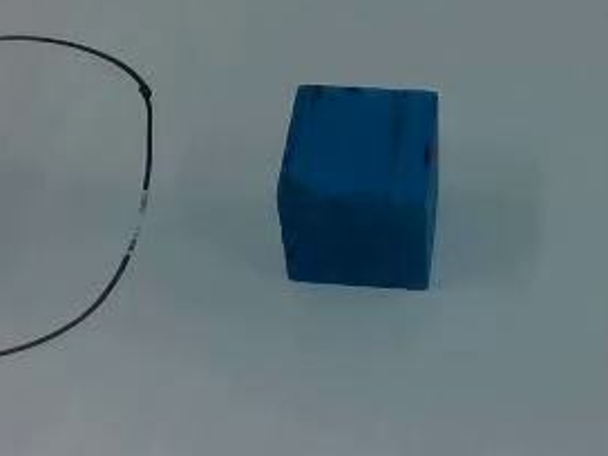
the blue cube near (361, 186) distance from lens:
16.9 inches
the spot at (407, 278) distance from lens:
18.1 inches
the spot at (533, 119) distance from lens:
20.2 inches
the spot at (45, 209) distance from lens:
19.8 inches
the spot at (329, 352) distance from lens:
17.8 inches
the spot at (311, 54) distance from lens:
21.4 inches
